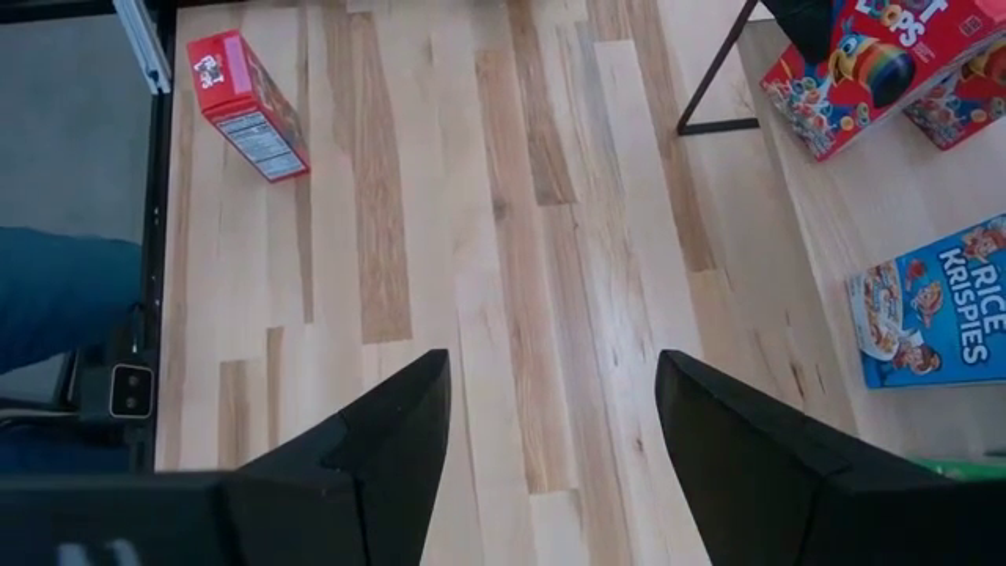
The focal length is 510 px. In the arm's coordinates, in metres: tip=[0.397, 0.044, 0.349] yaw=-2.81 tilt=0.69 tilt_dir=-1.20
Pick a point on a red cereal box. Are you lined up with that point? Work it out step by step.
Red cereal box: at (903, 40)
Where the gripper would land if lowered straight down: (530, 439)
Offset right in the picture: about 0.199 m
Offset up in the picture: about 0.198 m
Picture right, in the arm's axes = (cos(yaw), sin(yaw)) = (cos(-2.81), sin(-2.81)) = (-0.946, -0.326)
Picture up, in the arm's axes = (-sin(yaw), cos(yaw)) = (0.326, -0.946)
Move = offset right * picture right + offset up * picture up = 0.199 * (-0.946, -0.326) + 0.198 * (0.326, -0.946) = (-0.124, -0.252) m
Goal = tip + move = (0.397, 0.044) + (-0.124, -0.252) = (0.273, -0.208) m
Length of the move = sqrt((-0.124)^2 + (-0.252)^2) = 0.281 m
Lined up (within 0.02 m)? 0.281 >= 0.02, so no
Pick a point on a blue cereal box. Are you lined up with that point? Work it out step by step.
Blue cereal box: at (928, 299)
Where the gripper would land if lowered straight down: (530, 439)
Offset right in the picture: about 0.207 m
Offset up in the picture: about 0.063 m
Picture right, in the arm's axes = (cos(yaw), sin(yaw)) = (cos(-2.81), sin(-2.81)) = (-0.946, -0.326)
Picture up, in the arm's axes = (-sin(yaw), cos(yaw)) = (0.326, -0.946)
Move = offset right * picture right + offset up * picture up = 0.207 * (-0.946, -0.326) + 0.063 * (0.326, -0.946) = (-0.175, -0.127) m
Goal = tip + move = (0.397, 0.044) + (-0.175, -0.127) = (0.222, -0.083) m
Length of the move = sqrt((-0.175)^2 + (-0.127)^2) = 0.216 m
Lined up (within 0.02 m)? 0.216 >= 0.02, so no
